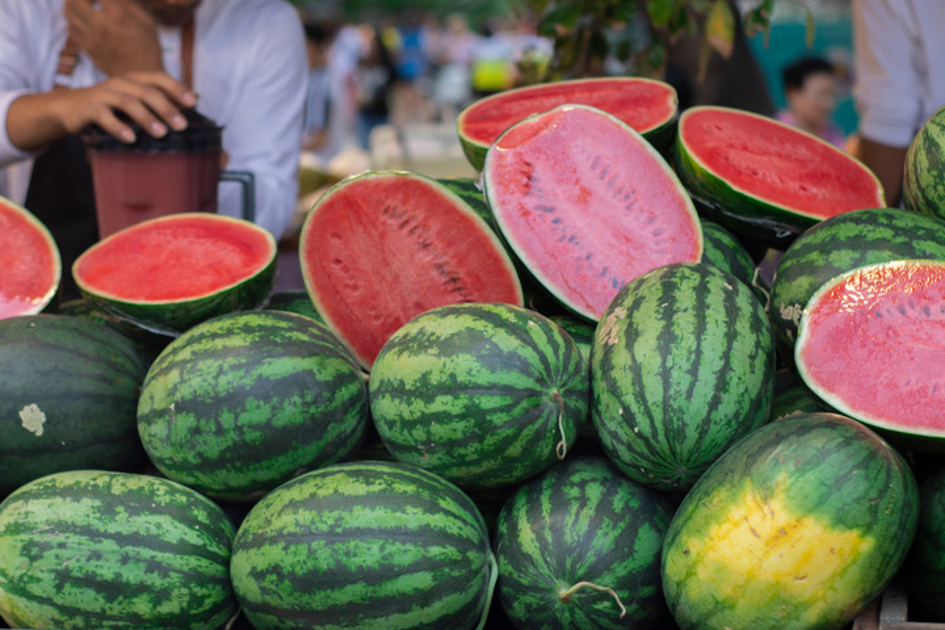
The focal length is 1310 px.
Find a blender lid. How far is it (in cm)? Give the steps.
Position in the image: (168, 143)
Opposite edges: (83, 139), (221, 134)
Size in pixels = sqrt((221 - 83)**2 + (139 - 134)**2) = 138 px
Physical size ~ 20.3 cm
Depth = focal length * physical size / size in pixels = 1310 * 20.3 / 138 = 192.7 cm
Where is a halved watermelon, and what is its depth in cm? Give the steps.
Position in the image: (397, 255)
Opposite edges: (302, 260), (504, 252)
Size in pixels = sqrt((504 - 302)**2 + (260 - 252)**2) = 202 px
Physical size ~ 24.3 cm
Depth = focal length * physical size / size in pixels = 1310 * 24.3 / 202 = 157.6 cm
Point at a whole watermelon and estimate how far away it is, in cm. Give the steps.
Position in the image: (680, 372)
Opposite edges: (646, 482), (712, 267)
Size in pixels = sqrt((712 - 646)**2 + (482 - 267)**2) = 225 px
Physical size ~ 23.2 cm
Depth = focal length * physical size / size in pixels = 1310 * 23.2 / 225 = 135.1 cm
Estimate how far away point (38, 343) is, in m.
1.481
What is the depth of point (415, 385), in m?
1.359
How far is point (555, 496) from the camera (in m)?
1.365
